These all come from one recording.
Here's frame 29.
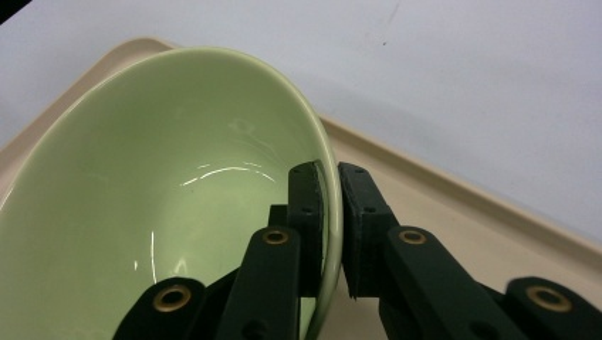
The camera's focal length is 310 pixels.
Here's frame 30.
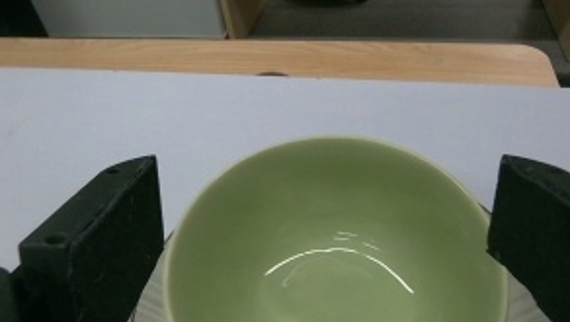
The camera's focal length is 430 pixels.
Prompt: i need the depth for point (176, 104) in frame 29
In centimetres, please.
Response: Its depth is about 11.7 cm.

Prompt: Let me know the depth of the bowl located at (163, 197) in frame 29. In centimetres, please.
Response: Estimated at 14.9 cm.

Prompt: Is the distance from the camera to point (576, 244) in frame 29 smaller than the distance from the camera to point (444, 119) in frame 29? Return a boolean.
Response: true

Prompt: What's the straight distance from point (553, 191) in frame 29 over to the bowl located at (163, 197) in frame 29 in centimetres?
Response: Best guess: 17.7 cm.

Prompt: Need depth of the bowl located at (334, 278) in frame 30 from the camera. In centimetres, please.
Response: The camera is 20.7 cm from the bowl located at (334, 278) in frame 30.

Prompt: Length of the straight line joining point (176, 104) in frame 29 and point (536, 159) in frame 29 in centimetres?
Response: Straight line: 15.9 cm.

